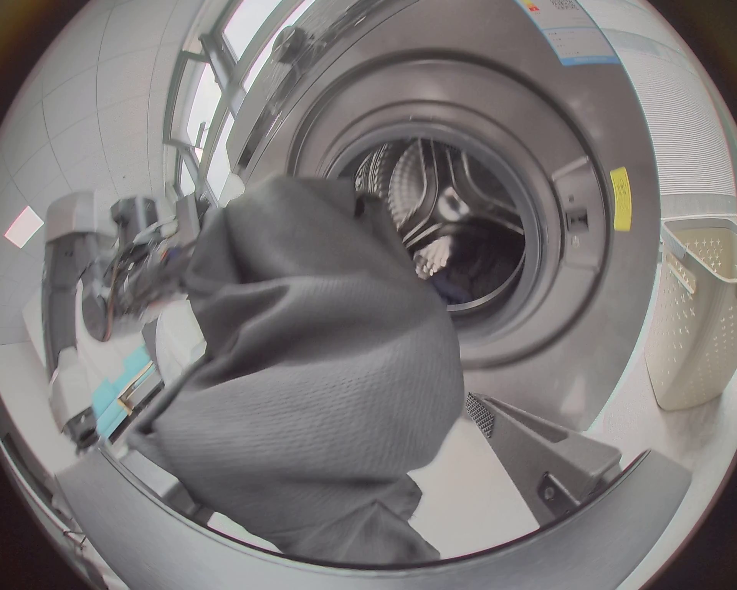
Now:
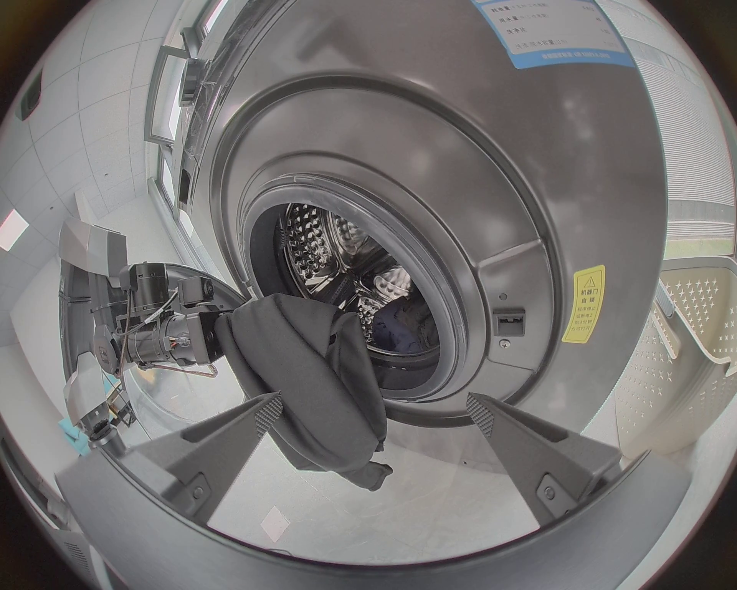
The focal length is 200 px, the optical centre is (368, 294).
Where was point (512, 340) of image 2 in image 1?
[580, 236]
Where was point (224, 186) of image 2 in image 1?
[314, 132]
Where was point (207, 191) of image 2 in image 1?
[286, 142]
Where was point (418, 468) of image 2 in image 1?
[466, 442]
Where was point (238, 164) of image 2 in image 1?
[341, 110]
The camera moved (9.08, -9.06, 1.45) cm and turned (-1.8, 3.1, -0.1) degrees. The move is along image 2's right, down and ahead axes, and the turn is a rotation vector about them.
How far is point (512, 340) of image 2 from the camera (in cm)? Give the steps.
In image 1: (580, 236)
Lens distortion: too large to triangulate
Depth: about 12.5 cm
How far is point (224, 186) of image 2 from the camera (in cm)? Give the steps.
In image 1: (314, 132)
Lens distortion: too large to triangulate
Depth: about 19.1 cm
